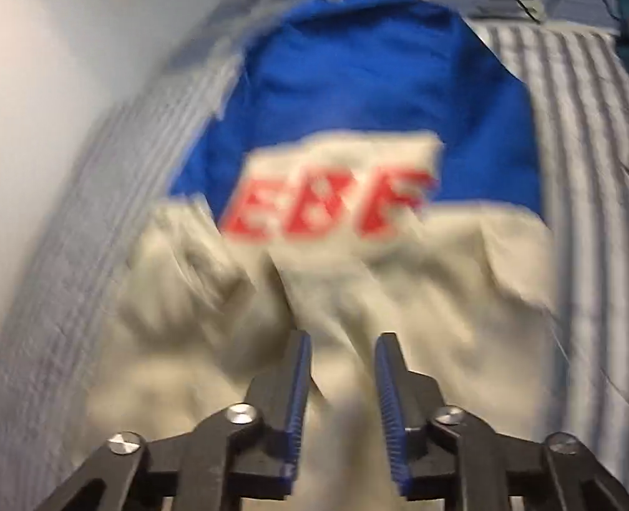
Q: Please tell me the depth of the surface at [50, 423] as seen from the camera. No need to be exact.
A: Roughly 28 cm.
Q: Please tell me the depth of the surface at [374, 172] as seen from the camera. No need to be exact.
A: Roughly 26 cm.
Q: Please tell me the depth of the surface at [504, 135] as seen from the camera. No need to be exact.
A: Roughly 22 cm.
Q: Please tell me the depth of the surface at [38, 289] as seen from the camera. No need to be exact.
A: Roughly 38 cm.
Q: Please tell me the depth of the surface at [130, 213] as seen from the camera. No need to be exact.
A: Roughly 37 cm.
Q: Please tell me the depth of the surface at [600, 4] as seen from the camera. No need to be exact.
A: Roughly 28 cm.
